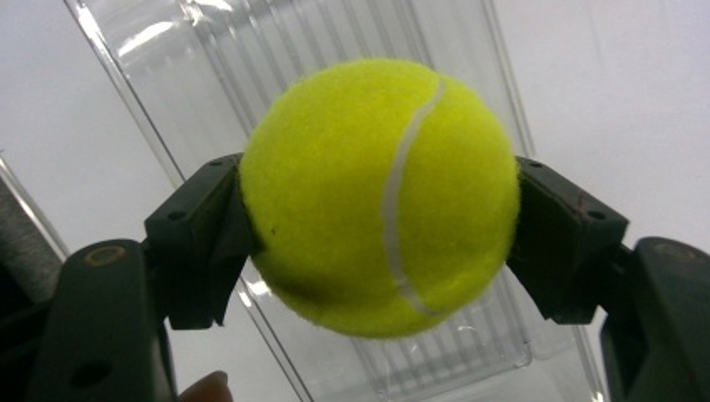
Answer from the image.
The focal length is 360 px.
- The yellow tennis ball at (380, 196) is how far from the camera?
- 7.7 cm
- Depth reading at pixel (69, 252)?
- 19.3 cm
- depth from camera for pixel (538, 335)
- 20.5 cm
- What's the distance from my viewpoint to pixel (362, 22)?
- 15.9 cm
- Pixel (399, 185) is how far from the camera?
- 7.6 cm
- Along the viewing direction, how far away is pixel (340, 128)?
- 7.8 cm
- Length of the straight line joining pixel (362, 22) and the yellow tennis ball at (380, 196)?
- 11.3 cm
